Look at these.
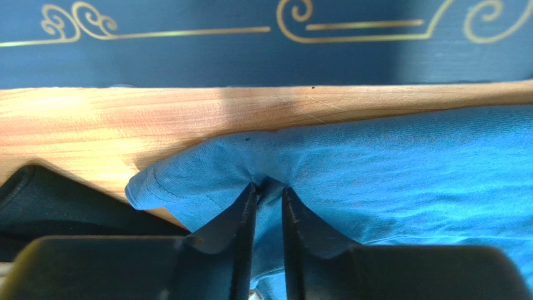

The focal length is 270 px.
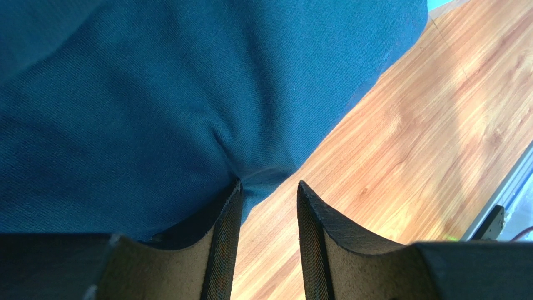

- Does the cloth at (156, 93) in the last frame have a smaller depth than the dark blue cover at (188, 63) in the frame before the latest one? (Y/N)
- N.
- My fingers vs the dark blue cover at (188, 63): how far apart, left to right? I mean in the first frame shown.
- Left 1.2 centimeters.
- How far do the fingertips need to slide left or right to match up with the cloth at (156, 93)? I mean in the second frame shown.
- Left 4.8 centimeters.
